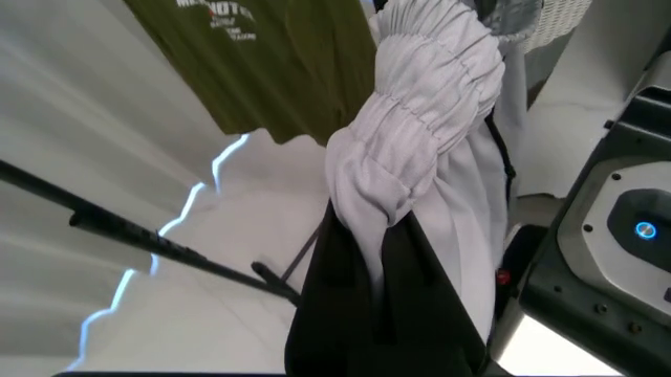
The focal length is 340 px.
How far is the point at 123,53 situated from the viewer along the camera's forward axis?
1000 mm

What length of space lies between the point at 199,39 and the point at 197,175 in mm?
930

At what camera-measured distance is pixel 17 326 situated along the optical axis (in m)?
1.091

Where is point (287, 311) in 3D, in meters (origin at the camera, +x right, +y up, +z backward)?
(-0.150, -0.395, -1.103)

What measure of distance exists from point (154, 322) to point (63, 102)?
799 mm

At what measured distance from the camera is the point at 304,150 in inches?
54.20

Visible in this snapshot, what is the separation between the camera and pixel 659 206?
312 millimetres

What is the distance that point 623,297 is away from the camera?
29.0 centimetres

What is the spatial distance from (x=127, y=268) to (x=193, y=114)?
2.085 feet

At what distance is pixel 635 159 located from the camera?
13.19 inches

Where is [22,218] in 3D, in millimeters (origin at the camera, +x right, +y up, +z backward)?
(-902, -81, -971)

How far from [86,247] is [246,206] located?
0.551 meters

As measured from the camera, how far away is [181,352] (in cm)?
115.4

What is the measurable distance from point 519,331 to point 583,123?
1.057 metres

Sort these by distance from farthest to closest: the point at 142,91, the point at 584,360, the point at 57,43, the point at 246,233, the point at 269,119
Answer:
the point at 246,233 > the point at 142,91 > the point at 57,43 > the point at 269,119 > the point at 584,360

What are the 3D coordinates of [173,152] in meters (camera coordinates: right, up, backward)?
(-0.594, 0.140, -1.253)

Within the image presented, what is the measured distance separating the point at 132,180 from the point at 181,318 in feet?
1.717

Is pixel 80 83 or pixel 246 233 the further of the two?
pixel 246 233

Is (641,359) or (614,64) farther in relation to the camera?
(614,64)

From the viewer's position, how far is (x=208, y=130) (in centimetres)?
136.1

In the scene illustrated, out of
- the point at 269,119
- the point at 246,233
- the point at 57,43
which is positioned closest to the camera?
the point at 269,119

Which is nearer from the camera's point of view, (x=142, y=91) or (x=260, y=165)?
(x=142, y=91)

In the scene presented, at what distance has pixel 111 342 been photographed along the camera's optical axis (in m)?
1.253
